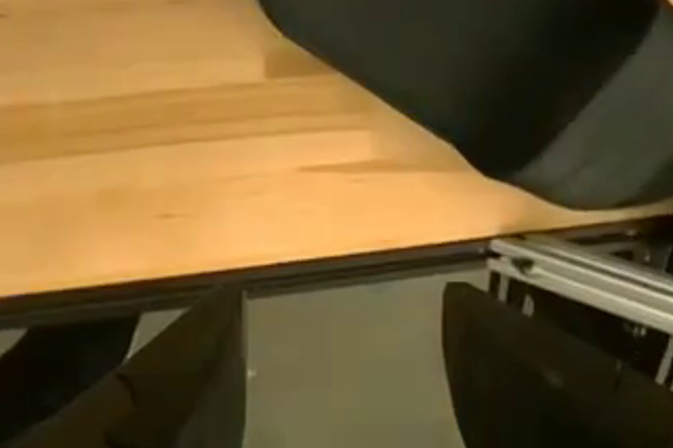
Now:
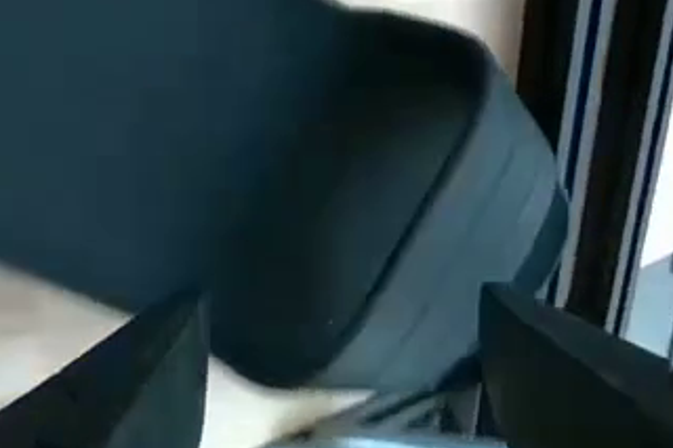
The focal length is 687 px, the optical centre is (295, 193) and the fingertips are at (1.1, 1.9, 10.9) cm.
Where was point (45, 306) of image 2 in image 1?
[380, 115]
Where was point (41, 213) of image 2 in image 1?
[389, 63]
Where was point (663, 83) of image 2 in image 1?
out of view
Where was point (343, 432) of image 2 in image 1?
[548, 242]
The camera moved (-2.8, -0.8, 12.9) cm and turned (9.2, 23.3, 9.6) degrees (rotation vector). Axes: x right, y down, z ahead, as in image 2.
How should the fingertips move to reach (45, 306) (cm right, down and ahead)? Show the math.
Same point in image 1: (380, 115)
Lens distortion: small
With the camera's turn undone = (380, 115) rotated by (-9.2, -23.3, -9.6) degrees = (91, 237)
Parallax in y = 237 - 306 = -69 px
Pixels from centre = 237 - 193 = 44 px
Depth = (focal length · move down - pixels from centre · move ahead) / parallax = (687 · (-0.8) - 44 · 12.9) / (-69) = (-549.6 - 567.6) / (-69) = -1117.2 / (-69) = 16.2 cm
Right of the camera = (x - centre x) · depth / focal length = (45 - 295) · 16.2 / 687 = -5.9 cm
Down from the camera = (y - centre y) · depth / focal length = (306 - 193) · 16.2 / 687 = 2.7 cm
Offset = (right, down, depth) - fingertips = (-5.9, 2.7, 16.2) - (1.1, 1.9, 10.9) = (-7.0, 0.8, 5.3) cm
Would the fingertips close on that exact spot? no
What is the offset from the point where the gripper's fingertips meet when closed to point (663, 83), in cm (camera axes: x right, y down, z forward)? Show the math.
Same point in image 1: out of view, so can't triangulate
Estimated depth ≈ 25.6 cm
Right of the camera = (x - centre x) · depth / focal length = (663 - 295) · 25.6 / 687 = 13.7 cm
Down from the camera = (y - centre y) · depth / focal length = (83 - 193) · 25.6 / 687 = -4.1 cm
Offset = (right, down, depth) - fingertips = (13.7, -4.1, 25.6) - (1.1, 1.9, 10.9) = (12.6, -6.0, 14.7) cm
Would the fingertips close on that exact spot? no
